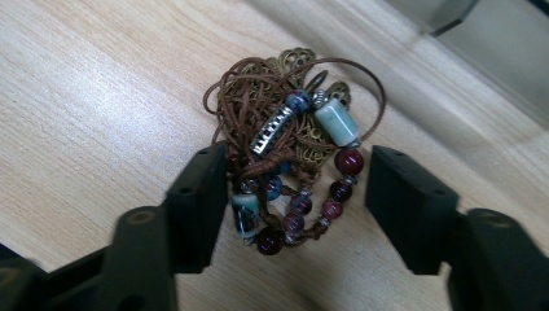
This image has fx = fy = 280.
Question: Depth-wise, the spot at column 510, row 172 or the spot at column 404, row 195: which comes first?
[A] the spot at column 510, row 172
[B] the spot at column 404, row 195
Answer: B

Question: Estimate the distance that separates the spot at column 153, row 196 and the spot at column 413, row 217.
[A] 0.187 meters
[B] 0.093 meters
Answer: B

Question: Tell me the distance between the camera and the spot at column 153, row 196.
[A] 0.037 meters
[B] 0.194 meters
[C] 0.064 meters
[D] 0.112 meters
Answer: D

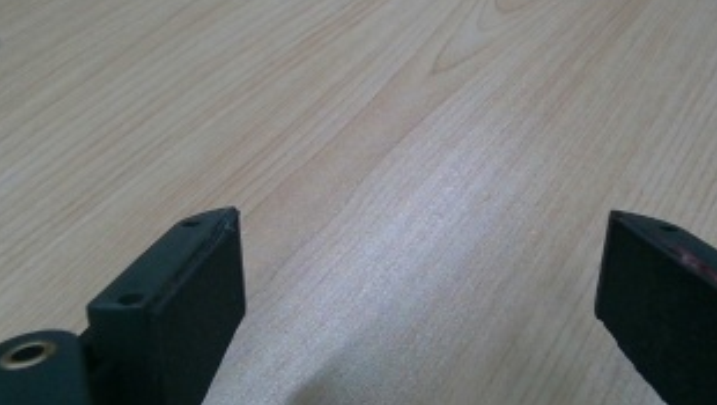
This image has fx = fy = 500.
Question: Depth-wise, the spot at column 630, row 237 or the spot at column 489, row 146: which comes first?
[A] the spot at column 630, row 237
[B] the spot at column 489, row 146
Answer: A

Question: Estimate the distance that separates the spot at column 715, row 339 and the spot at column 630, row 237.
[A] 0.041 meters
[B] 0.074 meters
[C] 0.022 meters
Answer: C

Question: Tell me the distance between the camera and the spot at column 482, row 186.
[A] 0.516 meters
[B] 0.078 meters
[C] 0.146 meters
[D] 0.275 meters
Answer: C

